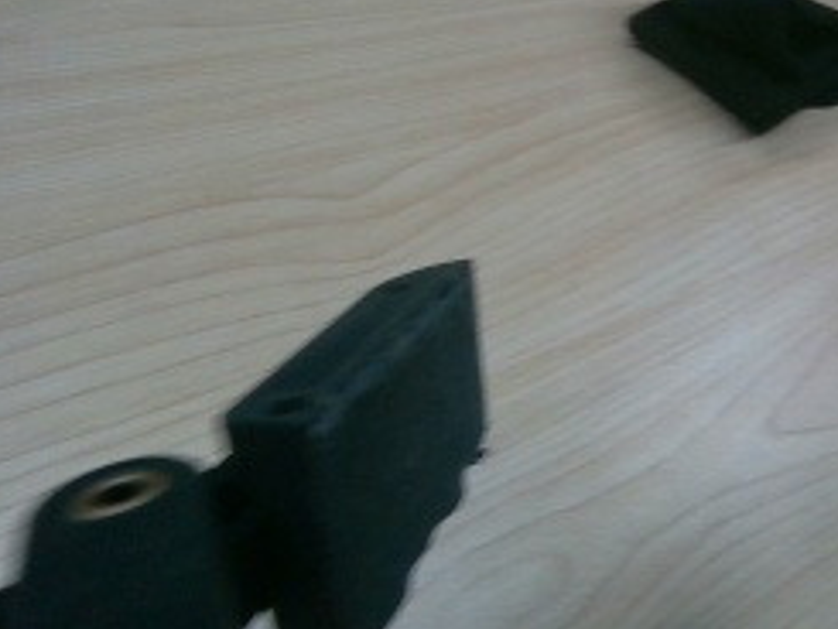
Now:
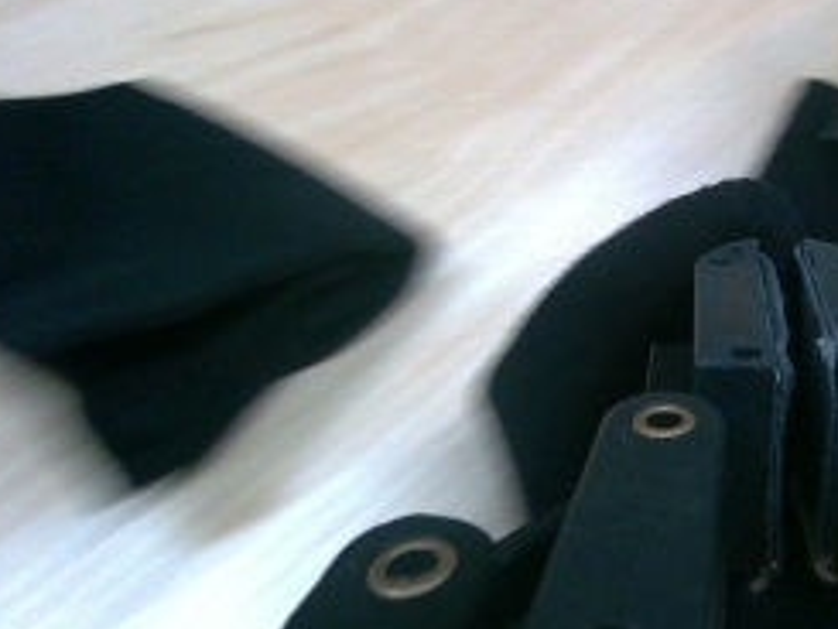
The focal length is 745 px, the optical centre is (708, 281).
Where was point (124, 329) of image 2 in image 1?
[797, 11]
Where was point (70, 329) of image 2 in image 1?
[779, 0]
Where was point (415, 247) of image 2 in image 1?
out of view
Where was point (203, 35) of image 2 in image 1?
out of view
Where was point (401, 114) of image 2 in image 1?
out of view
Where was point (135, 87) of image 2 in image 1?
out of view
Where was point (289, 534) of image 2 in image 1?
[822, 173]
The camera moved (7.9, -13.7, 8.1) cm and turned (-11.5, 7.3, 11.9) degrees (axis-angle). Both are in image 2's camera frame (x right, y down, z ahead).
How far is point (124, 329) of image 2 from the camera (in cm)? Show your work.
Match in image 1: (797, 11)
Lens distortion: small
Corrected for the turn = (797, 11) rotated by (11.5, -7.3, -11.9) degrees = (626, -176)
Disparity in y = -176 - 329 = -505 px
Pixels from centre = -176 - 281 = -457 px
Depth = (focal length * move down - pixels from centre * move ahead) / disparity = (745 * (-13.7) - (-457) * 8.1) / (-505) = (-10206.5 - (-3701.7)) / (-505) = -6504.8 / (-505) = 12.9 cm
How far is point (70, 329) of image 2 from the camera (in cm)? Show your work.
Match in image 1: (779, 0)
Lens distortion: small
Corrected for the turn = (779, 0) rotated by (11.5, -7.3, -11.9) degrees = (604, -187)
Disparity in x = 604 - 70 = 534 px
Pixels from centre = 604 - 708 = -104 px
Depth = (focal length * move right - pixels from centre * move ahead) / disparity = (745 * 7.9 - (-104) * 8.1) / 534 = (5885.5 - (-842.4)) / 534 = 6727.9 / 534 = 12.6 cm
